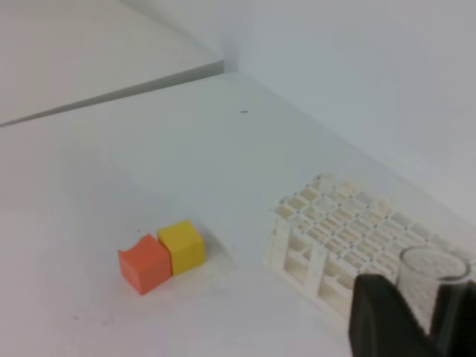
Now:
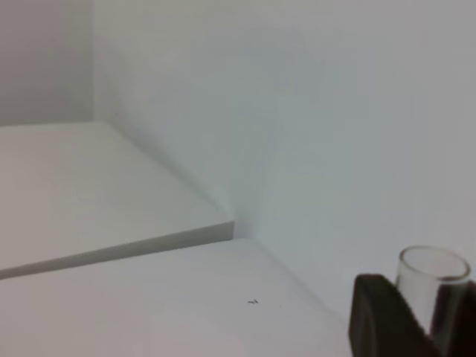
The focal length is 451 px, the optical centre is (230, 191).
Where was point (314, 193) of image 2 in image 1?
[282, 22]
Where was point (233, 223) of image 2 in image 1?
[223, 61]
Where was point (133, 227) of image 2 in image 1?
[144, 72]
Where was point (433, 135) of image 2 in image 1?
out of view
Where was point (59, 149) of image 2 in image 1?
[62, 16]
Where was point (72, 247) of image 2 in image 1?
[102, 90]
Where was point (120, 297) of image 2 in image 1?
[148, 117]
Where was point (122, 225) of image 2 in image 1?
[135, 72]
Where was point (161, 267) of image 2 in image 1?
[172, 97]
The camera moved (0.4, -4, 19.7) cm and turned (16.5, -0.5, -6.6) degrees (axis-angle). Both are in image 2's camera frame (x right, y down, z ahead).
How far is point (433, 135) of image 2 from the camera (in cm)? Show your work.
Match in image 1: out of view, so can't triangulate
Depth ≈ 38.7 cm
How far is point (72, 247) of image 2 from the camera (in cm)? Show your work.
Match in image 1: (102, 90)
Lens distortion: small
Corrected for the turn = (102, 90) rotated by (-16.5, 0.5, 6.6) degrees = (114, 208)
Disparity in x = 114 - 72 = 42 px
Pixels from centre = 114 - 230 = -116 px
Depth = (focal length × move right - pixels from centre × move ahead) / disparity = (451 × 0.4 - (-116) × 19.7) / 42 = (180.4 - (-2285.2)) / 42 = 2465.6 / 42 = 58.7 cm
